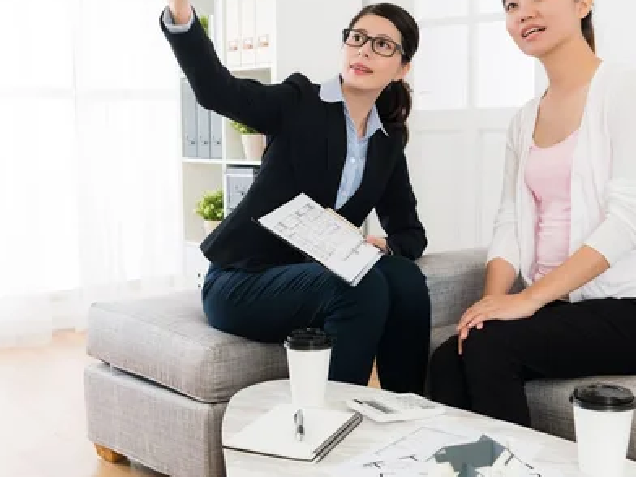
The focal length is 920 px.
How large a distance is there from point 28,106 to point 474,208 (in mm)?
1822

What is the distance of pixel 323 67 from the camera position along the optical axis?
3394 mm

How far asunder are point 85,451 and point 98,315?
0.40 m

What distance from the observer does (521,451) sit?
131 cm

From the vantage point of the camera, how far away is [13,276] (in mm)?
3699

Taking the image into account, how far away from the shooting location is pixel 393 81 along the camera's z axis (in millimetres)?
2185

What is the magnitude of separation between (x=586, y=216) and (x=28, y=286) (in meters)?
2.54

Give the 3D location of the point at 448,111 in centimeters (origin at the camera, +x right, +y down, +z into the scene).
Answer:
(48, -47, 343)

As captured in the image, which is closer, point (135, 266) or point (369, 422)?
point (369, 422)

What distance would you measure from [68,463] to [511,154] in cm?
132

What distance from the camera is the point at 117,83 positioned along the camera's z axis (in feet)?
12.8

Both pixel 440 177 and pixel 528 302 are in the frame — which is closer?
pixel 528 302

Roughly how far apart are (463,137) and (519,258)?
1413 millimetres

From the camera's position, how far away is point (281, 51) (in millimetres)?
3279

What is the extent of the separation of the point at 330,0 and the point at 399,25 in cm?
140

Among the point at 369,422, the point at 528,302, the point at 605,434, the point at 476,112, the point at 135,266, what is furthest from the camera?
the point at 135,266

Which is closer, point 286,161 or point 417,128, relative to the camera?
point 286,161

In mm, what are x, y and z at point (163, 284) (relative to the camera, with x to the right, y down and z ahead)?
(-691, 206, 4104)

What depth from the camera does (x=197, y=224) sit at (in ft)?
13.4

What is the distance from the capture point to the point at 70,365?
3.32 metres

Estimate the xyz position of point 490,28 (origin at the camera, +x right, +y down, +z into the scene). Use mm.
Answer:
(614, -747, 3287)

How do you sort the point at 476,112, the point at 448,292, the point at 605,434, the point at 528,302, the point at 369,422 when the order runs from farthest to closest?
the point at 476,112
the point at 448,292
the point at 528,302
the point at 369,422
the point at 605,434

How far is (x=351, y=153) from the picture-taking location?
7.07 feet
